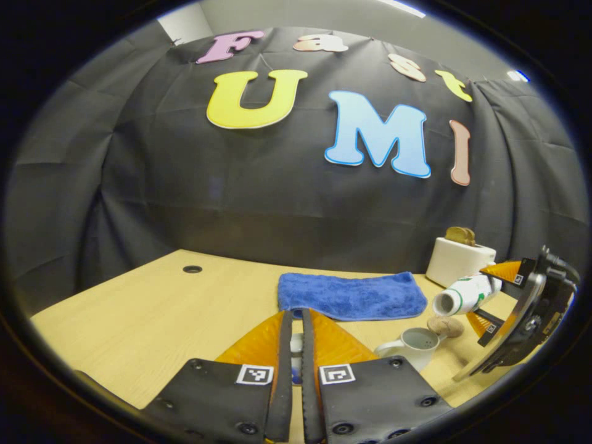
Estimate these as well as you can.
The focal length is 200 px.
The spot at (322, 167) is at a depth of 623 millimeters.
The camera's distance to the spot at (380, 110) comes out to 580 millimeters.
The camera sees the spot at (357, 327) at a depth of 338 millimeters.
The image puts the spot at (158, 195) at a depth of 602 millimeters.
